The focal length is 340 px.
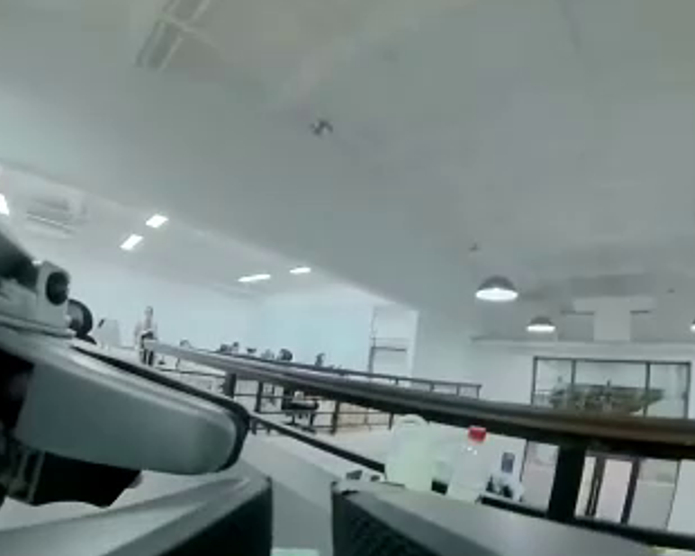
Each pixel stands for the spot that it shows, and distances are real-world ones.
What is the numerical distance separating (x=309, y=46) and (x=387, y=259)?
2.779m

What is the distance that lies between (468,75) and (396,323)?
3800 millimetres

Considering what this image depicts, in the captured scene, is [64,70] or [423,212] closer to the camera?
[64,70]

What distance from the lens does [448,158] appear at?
375.8 cm

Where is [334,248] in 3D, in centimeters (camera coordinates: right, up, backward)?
(-15.7, 35.0, -404.5)

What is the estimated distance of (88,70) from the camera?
2.175 meters

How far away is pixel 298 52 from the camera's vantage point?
2648 mm

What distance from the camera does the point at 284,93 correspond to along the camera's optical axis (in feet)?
10.148

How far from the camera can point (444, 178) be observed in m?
4.083

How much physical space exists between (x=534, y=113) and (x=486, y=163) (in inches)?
32.32

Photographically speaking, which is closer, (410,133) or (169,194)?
(169,194)

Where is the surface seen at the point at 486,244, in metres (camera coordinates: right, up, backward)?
(2.218, 0.553, -5.328)

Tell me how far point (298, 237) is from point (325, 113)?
132.7cm

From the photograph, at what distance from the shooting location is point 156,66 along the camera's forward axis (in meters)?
2.484

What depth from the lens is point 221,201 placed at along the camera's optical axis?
122.45 inches

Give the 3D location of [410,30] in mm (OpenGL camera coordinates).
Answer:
(530, 1931, -2393)

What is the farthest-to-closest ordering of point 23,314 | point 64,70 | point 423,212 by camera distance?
point 423,212 > point 64,70 > point 23,314

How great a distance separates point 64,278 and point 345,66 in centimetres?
322.5

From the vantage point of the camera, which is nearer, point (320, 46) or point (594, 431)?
point (594, 431)

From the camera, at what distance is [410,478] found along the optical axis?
21.54 inches

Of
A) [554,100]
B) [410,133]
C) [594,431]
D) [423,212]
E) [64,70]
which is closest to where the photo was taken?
[594,431]

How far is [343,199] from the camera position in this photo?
4019 millimetres

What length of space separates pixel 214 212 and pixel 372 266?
85.05 inches
